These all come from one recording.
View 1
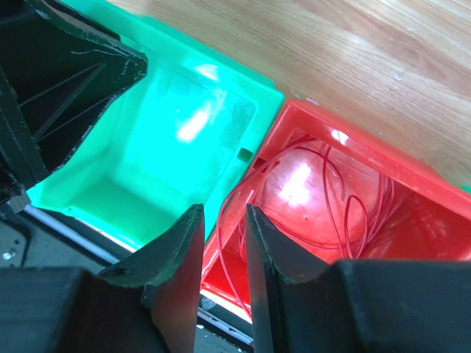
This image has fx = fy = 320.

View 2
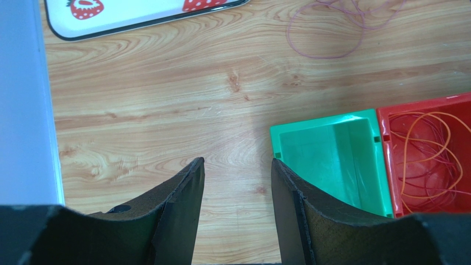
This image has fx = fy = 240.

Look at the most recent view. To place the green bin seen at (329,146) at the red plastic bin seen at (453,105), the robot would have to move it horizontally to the right in the image.
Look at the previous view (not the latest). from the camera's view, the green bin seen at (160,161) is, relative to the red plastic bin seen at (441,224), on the left.
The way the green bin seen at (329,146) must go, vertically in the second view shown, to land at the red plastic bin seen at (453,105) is up.
